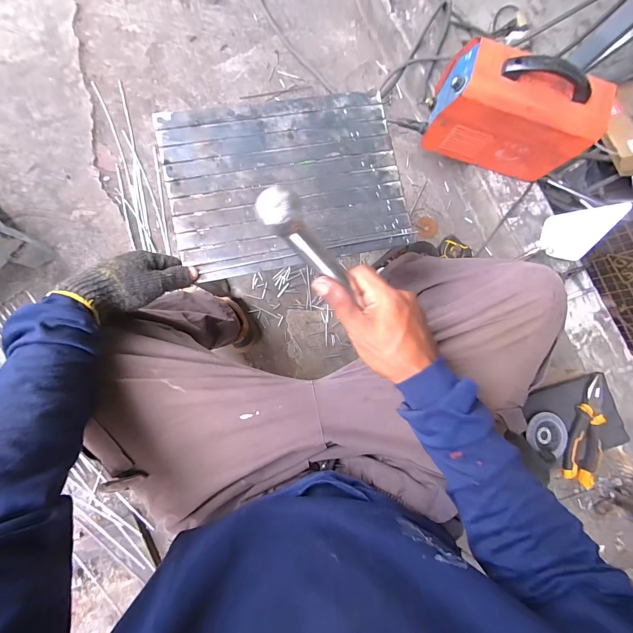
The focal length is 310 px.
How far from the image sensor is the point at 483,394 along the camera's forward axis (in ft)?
1.283

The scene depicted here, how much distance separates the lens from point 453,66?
69.6 cm

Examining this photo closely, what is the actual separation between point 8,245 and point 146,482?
652 mm

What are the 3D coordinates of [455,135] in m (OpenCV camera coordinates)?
(0.330, -0.432, 0.726)

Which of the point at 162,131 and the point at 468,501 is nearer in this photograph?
the point at 468,501

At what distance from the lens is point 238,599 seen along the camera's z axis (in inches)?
8.91

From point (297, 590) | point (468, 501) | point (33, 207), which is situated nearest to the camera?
point (297, 590)

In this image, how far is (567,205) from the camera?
1019 mm

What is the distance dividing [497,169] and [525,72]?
0.236 metres

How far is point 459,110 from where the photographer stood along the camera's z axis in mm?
655

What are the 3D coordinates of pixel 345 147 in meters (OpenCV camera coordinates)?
(0.045, -0.261, 0.473)

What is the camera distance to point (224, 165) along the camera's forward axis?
454 mm

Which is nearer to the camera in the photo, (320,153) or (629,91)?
(320,153)

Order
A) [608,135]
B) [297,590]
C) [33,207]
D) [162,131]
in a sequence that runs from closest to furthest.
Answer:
1. [297,590]
2. [162,131]
3. [33,207]
4. [608,135]

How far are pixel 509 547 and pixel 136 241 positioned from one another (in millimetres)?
933

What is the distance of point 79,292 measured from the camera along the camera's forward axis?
324 mm

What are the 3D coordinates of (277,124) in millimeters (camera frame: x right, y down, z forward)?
(-59, -292, 465)

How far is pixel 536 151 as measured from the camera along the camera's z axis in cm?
70.9

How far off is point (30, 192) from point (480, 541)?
3.799 feet

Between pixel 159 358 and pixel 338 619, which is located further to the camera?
pixel 159 358

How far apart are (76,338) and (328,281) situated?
0.251 metres

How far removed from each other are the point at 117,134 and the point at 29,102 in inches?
9.14

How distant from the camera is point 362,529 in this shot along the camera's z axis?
30.1 centimetres
